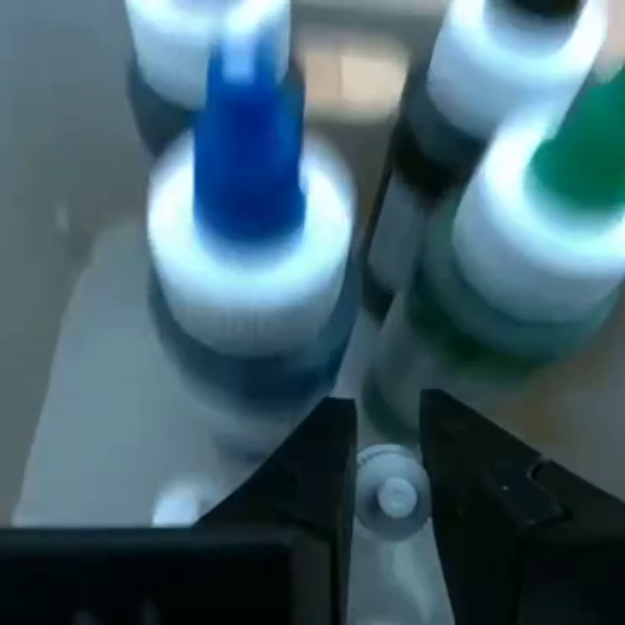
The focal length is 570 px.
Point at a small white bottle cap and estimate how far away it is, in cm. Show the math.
Location: (509, 68)
Endpoints: (427, 69), (589, 69)
Span in the image = 589 - 427 = 162 px
Physical span ≈ 2.7 cm
Distance = focal length · physical span / span in the image = 570 · 2.7 / 162 = 9.5 cm
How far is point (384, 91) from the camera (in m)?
0.221
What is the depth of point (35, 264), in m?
0.147
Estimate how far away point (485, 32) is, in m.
0.090
